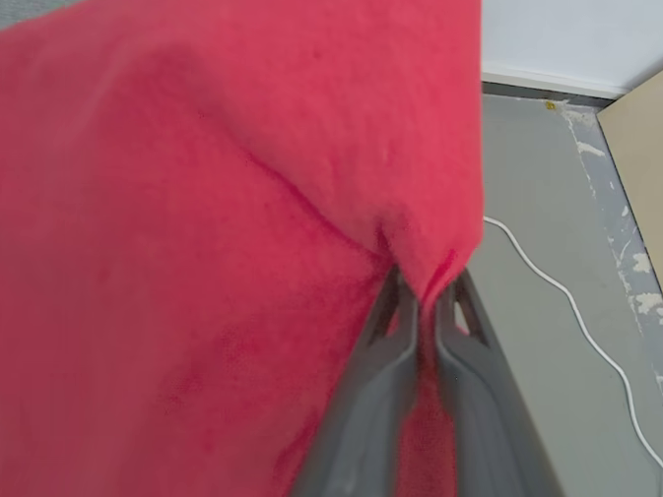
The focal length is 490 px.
Question: depth check: the surface at (541, 346) vs the surface at (598, 189), which is farther
Answer: The surface at (598, 189), it's more distant.

Question: The surface at (611, 286) — depth?
Answer: About 79 cm.

Question: How much distance separates the camera from the surface at (502, 256)?
Answer: Roughly 73 cm from the viewpoint.

Question: does the surface at (570, 260) exceed 180 cm in distance from the camera
True or false?
Answer: false

